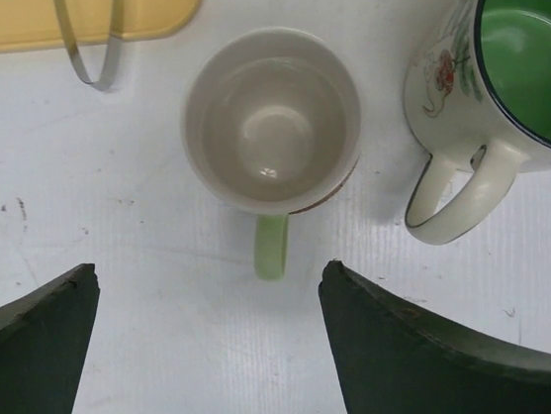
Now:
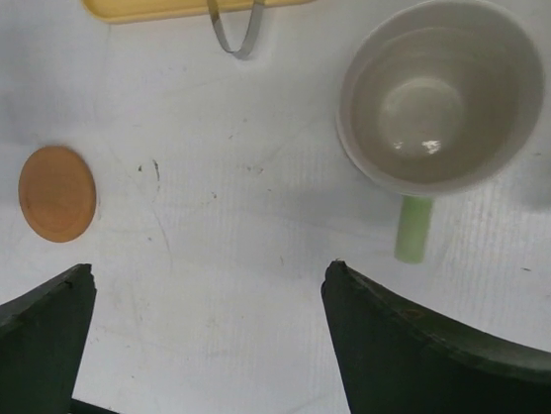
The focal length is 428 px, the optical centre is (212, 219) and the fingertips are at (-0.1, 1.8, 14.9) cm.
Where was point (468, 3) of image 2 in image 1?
[287, 33]
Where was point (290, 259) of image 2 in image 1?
[168, 292]
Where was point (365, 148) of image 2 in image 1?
[221, 173]
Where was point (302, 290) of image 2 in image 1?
[184, 323]
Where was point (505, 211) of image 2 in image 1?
[357, 226]
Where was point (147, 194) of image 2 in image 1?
[13, 235]
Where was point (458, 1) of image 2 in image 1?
[279, 31]
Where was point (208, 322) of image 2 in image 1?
[89, 368]
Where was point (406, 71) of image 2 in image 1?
[256, 100]
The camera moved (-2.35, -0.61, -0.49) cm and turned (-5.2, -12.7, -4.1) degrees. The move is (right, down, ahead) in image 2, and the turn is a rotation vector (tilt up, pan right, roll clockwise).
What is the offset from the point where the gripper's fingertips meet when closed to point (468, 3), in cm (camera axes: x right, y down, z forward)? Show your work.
Same point in image 1: (287, 33)
Lens distortion: small
Corrected for the turn = (287, 33) rotated by (5.2, 12.7, 4.1) degrees = (413, -21)
Shift in x = 413 - 468 = -55 px
Pixels from centre = 413 - 212 = 201 px
Depth = (focal length * move right - pixels from centre * move ahead) / shift = (428 * (-2.35) - 201 * (-0.49)) / (-55) = (-1005.8 - (-98.49)) / (-55) = -907.31 / (-55) = 16.5 cm
Right of the camera: about 10.0 cm
Down from the camera: about -8.4 cm
From the fingertips = (right, down, depth) - fingertips = (10.0, -8.4, 16.5) - (-0.1, 1.8, 14.9) = (10.1, -10.2, 1.6) cm
If I closed now, would that point be between the fingertips? no
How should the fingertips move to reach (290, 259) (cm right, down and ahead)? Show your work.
Same point in image 1: (168, 292)
Lens distortion: small
Corrected for the turn = (168, 292) rotated by (5.2, 12.7, 4.1) degrees = (260, 253)
Shift in x = 260 - 290 = -30 px
Pixels from centre = 260 - 212 = 48 px
Depth = (focal length * move right - pixels from centre * move ahead) / shift = (428 * (-2.35) - 48 * (-0.49)) / (-30) = (-1005.8 - (-23.52)) / (-30) = -982.28 / (-30) = 32.7 cm
Right of the camera = (x - centre x) * depth / focal length = (290 - 212) * 32.7 / 428 = 6.0 cm
Down from the camera = (y - centre y) * depth / focal length = (259 - 219) * 32.7 / 428 = 3.1 cm
From the fingertips = (right, down, depth) - fingertips = (6.0, 3.1, 32.7) - (-0.1, 1.8, 14.9) = (6.1, 1.3, 17.8) cm
If I closed now, would that point be between the fingertips? no
